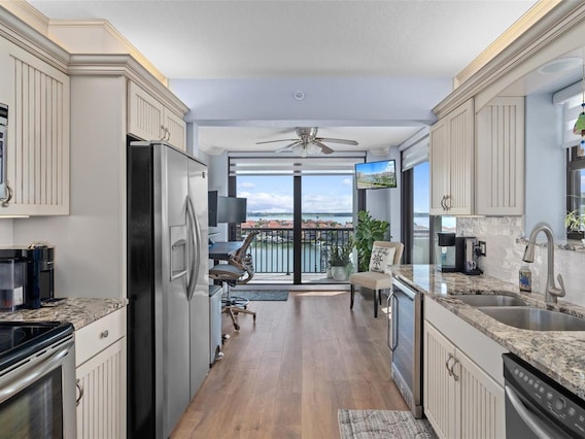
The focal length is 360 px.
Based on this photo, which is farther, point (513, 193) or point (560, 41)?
point (513, 193)

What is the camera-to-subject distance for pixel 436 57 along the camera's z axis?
8.88ft

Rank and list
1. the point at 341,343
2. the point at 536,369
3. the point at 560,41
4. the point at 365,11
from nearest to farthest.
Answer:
the point at 536,369, the point at 560,41, the point at 365,11, the point at 341,343

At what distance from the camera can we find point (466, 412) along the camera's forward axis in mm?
1722

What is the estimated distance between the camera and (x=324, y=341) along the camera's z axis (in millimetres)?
3944

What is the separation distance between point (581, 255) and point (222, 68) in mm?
2740

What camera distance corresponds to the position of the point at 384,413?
250 cm

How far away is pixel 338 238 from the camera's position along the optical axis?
6.87 meters

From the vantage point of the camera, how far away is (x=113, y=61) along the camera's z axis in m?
2.10

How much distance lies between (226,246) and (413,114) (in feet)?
10.1

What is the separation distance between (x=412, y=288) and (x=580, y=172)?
1.30 meters

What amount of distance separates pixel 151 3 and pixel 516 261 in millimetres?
2764

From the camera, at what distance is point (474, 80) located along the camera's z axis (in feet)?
7.46

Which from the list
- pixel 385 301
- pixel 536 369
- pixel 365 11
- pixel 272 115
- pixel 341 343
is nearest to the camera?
pixel 536 369

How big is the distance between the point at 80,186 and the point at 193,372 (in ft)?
4.93

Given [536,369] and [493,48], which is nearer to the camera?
[536,369]

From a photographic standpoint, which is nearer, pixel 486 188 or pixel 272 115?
pixel 486 188

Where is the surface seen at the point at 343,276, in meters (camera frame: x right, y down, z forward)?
(0.94, 1.04, 6.59)

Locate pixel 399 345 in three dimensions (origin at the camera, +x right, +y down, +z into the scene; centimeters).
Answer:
(85, 100, 284)

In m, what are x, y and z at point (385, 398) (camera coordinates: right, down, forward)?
(0.71, 1.35, 2.72)

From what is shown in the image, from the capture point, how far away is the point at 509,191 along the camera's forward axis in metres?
2.38

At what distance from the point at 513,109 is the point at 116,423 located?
121 inches

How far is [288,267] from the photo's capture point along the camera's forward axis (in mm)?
6917
